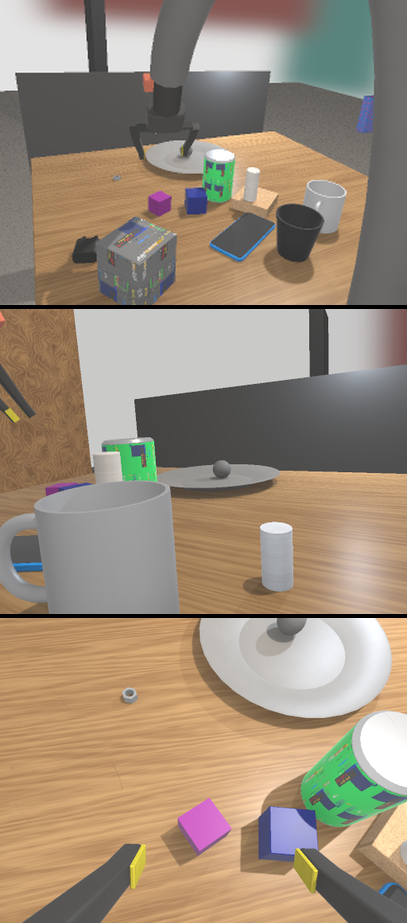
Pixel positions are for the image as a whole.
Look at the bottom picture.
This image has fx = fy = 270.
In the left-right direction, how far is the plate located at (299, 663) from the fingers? right 12.5 centimetres
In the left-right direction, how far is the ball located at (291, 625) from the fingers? right 11.0 centimetres
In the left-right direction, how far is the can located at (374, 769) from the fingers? right 11.6 centimetres
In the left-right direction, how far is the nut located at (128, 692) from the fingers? left 10.0 centimetres
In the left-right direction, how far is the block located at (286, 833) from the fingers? right 6.6 centimetres
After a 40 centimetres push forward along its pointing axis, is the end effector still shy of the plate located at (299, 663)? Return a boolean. false
